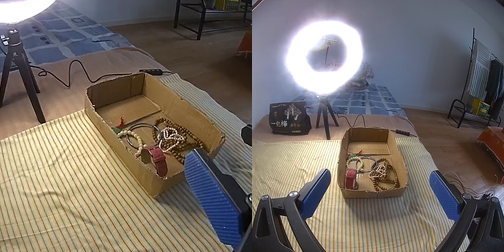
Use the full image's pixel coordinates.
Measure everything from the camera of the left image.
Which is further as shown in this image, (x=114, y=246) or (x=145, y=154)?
(x=145, y=154)

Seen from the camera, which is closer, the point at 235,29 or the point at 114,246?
the point at 114,246

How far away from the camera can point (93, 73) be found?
25.43 inches

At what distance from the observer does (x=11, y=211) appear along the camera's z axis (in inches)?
12.36

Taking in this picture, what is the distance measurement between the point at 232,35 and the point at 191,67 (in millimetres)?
1116

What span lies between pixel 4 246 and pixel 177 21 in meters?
2.22

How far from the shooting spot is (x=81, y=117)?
500 millimetres

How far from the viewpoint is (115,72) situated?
2.185 feet

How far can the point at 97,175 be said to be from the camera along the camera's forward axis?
1.289 feet

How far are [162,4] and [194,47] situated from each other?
0.70 m

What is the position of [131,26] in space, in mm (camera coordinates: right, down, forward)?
(73, -920, 2013)

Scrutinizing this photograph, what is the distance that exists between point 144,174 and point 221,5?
2.23 metres

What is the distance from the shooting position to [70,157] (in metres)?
0.42

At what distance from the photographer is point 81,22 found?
1.06 m

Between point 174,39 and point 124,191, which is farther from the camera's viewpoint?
point 174,39

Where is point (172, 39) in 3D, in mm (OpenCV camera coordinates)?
(412, -721, 1846)

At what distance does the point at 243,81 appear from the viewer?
4.584 ft
